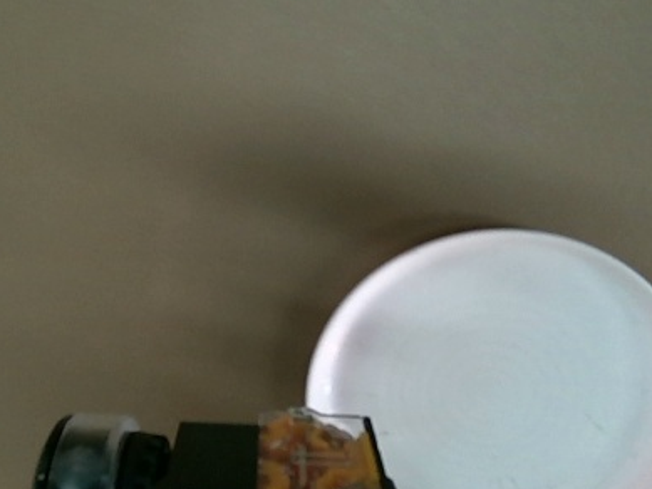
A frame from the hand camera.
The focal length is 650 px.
[INFO] point (67, 138) depth estimate (mm): 325
[INFO] distance between point (532, 277) and point (233, 285) (mm): 148
[INFO] depth of point (233, 285) (mm): 337
[INFO] range to point (557, 439) (mm): 342
